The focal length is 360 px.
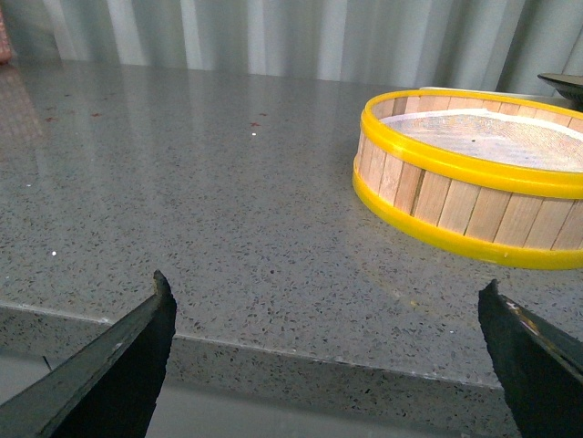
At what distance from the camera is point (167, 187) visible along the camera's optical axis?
0.311 meters

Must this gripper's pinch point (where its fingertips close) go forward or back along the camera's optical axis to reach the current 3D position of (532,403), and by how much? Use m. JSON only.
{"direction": "back", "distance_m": 0.021}

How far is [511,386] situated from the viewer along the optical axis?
0.087 m

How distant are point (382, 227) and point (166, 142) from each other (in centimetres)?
26.2

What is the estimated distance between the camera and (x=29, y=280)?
8.14 inches

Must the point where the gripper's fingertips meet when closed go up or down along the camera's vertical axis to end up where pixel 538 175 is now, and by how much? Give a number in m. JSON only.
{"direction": "up", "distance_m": 0.049}

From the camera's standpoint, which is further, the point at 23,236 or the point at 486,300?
the point at 23,236

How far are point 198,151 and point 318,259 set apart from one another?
0.698 feet

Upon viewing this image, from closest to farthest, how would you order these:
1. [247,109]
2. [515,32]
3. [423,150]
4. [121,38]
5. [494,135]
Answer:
1. [423,150]
2. [494,135]
3. [247,109]
4. [515,32]
5. [121,38]

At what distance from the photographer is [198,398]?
0.197 meters

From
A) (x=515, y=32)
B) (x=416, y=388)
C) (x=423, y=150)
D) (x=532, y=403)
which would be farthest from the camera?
(x=515, y=32)

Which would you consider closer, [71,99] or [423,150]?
[423,150]

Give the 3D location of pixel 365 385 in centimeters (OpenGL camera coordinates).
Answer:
(3.6, -7.7, -17.3)

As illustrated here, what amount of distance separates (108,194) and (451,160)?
25.8cm

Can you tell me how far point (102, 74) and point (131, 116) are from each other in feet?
1.064

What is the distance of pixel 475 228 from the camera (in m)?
0.234

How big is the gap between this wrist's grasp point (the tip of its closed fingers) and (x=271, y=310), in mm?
99

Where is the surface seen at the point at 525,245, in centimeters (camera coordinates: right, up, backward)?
(14.9, -1.4, -23.0)

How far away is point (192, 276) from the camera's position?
0.215 m

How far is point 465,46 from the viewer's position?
0.694 metres

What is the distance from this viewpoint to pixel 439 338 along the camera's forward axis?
18.3cm

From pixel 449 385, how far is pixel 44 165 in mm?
372

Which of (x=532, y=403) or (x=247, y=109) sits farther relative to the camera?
(x=247, y=109)

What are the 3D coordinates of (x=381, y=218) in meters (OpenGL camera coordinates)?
(0.070, 0.005, -0.281)

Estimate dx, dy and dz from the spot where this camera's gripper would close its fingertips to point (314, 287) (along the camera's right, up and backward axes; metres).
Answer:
(0.005, -0.015, -0.109)

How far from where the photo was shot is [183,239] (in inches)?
9.68

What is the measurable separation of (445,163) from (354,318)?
11.2 centimetres
